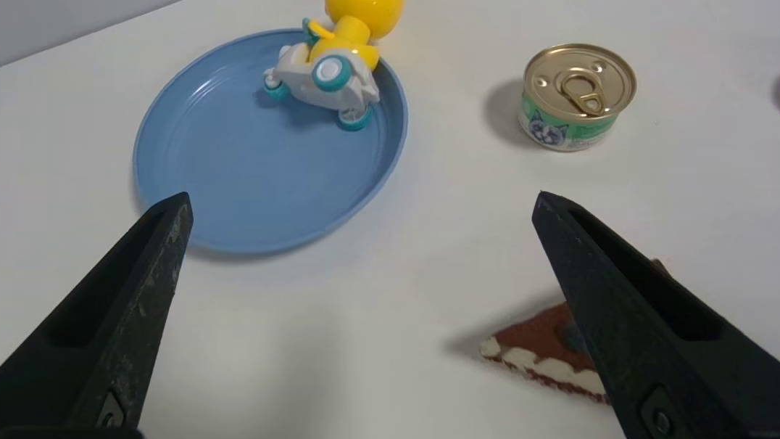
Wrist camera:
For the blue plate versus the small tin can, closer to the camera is the small tin can.
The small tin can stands 3 cm high.
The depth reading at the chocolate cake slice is 21 cm.
